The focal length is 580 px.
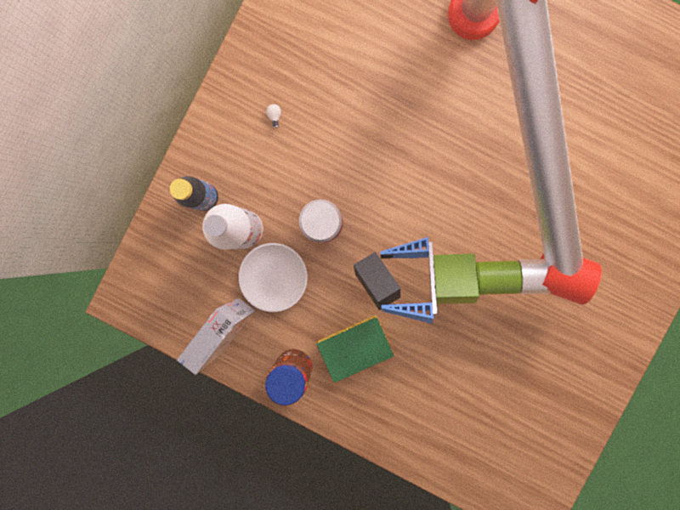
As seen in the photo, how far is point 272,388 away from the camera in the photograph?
2.913 ft

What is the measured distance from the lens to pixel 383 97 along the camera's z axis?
1014 millimetres

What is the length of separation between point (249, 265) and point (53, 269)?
45.7 cm

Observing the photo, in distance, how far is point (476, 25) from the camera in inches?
38.34

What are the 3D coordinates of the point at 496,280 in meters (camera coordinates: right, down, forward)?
(0.234, 0.037, 0.871)

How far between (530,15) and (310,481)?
1.042m

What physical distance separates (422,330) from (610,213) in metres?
0.382

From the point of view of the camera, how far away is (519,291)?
87.8cm

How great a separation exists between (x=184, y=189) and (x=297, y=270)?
24.5 cm

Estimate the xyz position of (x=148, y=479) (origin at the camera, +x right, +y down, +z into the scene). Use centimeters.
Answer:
(-32.2, 37.8, 98.2)

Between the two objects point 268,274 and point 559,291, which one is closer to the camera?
point 559,291

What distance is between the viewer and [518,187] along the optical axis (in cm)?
101.2

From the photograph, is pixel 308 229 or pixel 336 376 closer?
pixel 308 229

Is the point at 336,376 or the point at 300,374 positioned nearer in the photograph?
the point at 300,374

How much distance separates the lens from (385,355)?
3.255 feet

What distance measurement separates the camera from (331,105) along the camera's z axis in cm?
101.7

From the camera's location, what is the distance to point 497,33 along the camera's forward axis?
100.8 cm

